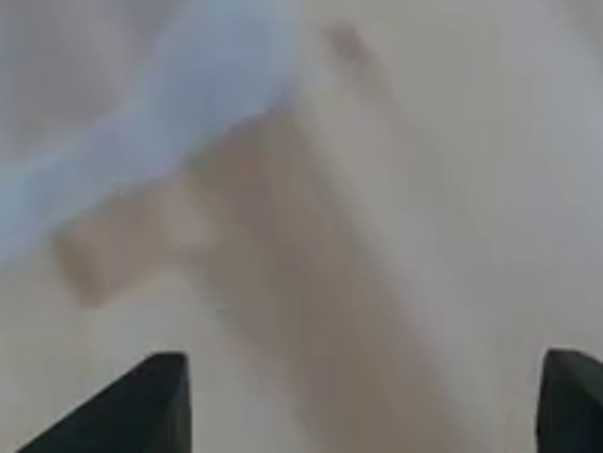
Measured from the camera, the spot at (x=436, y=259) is 26 centimeters away.
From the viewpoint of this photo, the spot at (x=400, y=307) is 26 centimeters away.
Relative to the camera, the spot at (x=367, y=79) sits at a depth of 27 centimeters.
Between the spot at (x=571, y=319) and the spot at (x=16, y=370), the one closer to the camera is the spot at (x=571, y=319).
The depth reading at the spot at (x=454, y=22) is 26 centimeters.
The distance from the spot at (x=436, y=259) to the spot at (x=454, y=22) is 6 centimeters.
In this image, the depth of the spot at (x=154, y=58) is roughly 29 centimeters.
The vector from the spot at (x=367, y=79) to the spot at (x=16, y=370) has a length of 13 centimeters.
